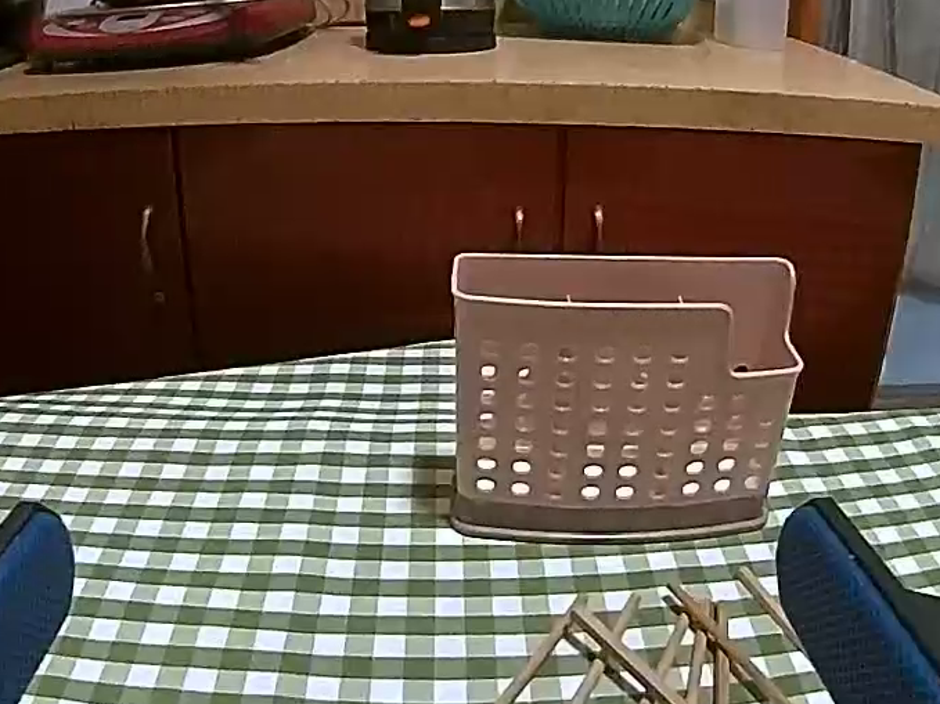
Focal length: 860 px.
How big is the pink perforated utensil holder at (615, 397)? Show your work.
Real size: about 15.7 cm
Edge pixels: (626, 256), (626, 538)
Apparent size = 538 - 256 = 282 px
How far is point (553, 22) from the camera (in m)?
1.039
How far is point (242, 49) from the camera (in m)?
0.883
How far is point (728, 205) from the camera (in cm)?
77.7
